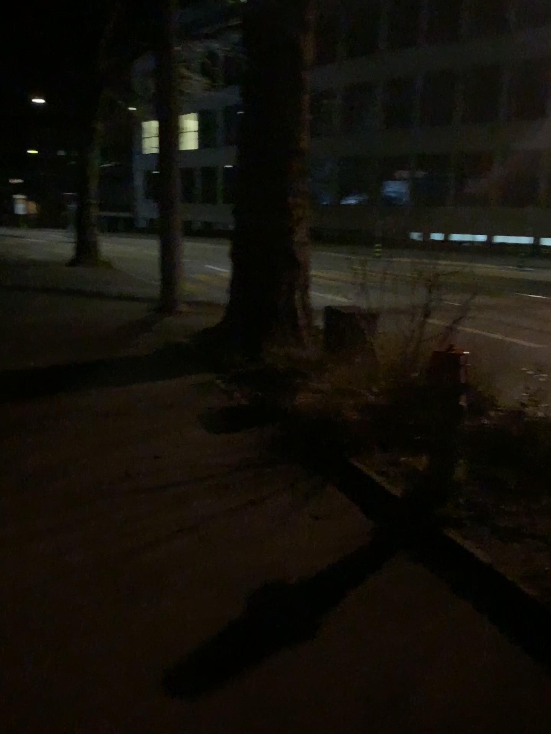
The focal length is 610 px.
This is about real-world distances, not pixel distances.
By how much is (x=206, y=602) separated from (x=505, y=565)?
1.27m

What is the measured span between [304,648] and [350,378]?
2.52 metres

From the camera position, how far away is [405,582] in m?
2.60

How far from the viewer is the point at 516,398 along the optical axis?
426 centimetres

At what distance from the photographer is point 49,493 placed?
3385 mm

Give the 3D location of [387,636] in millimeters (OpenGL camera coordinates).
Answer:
(416, -1023, -2252)

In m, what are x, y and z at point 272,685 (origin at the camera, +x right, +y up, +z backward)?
(-0.01, -1.07, -2.01)

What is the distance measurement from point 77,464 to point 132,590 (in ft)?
4.78

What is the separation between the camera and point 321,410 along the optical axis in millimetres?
4391

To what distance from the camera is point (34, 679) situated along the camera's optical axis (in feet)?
6.59

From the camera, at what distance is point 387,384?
440cm

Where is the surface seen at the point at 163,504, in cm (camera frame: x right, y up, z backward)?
(-59, -78, -329)

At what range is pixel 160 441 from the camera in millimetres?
4191

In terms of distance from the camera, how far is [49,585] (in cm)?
252

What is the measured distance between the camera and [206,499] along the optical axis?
11.0 ft
